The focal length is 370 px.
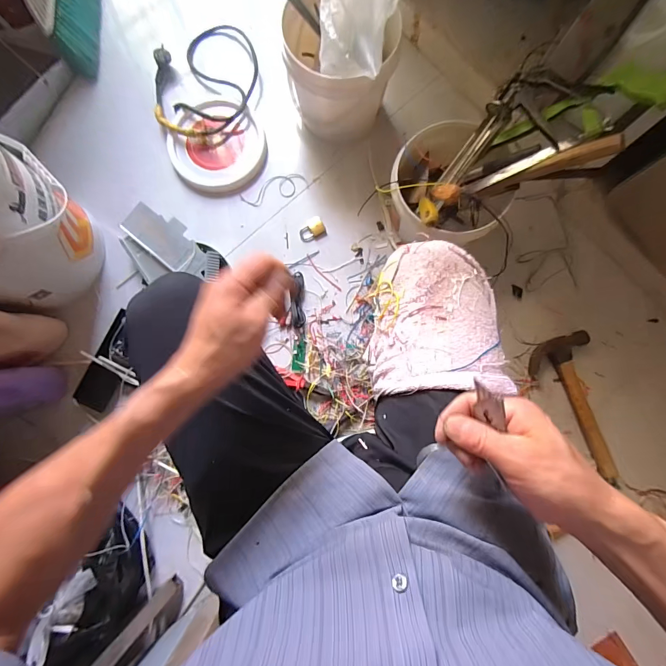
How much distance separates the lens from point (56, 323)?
2.588 ft

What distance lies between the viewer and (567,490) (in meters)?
0.26

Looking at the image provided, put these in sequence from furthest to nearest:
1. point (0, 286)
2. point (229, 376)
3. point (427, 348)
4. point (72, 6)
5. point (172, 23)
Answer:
point (172, 23)
point (72, 6)
point (0, 286)
point (427, 348)
point (229, 376)

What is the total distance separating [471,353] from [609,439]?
23.84 inches

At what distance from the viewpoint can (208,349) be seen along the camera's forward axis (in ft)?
0.97

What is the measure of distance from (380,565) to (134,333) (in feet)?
1.19

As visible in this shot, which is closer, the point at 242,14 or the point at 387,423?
the point at 387,423

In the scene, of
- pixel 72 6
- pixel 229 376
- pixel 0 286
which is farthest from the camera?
pixel 72 6

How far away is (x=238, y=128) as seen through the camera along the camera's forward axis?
33.84 inches

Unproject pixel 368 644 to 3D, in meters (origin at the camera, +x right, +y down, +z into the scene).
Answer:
(0.023, 0.203, 0.238)

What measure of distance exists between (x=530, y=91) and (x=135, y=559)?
1132 mm

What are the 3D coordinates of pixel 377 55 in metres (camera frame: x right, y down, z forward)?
(0.079, -0.492, 0.649)

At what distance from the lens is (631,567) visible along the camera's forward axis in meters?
0.27

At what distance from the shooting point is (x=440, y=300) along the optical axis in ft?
1.50

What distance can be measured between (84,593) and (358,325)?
0.70 m

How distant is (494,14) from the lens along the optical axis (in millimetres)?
825

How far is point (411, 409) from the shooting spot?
0.44 metres

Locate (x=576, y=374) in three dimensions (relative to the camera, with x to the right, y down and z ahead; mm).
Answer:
(511, 87, 768)

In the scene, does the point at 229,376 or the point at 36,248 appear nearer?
the point at 229,376

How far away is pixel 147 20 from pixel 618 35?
173.8cm

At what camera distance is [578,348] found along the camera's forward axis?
2.634 ft

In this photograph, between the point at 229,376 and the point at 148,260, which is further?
the point at 148,260

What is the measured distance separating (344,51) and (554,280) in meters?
0.63
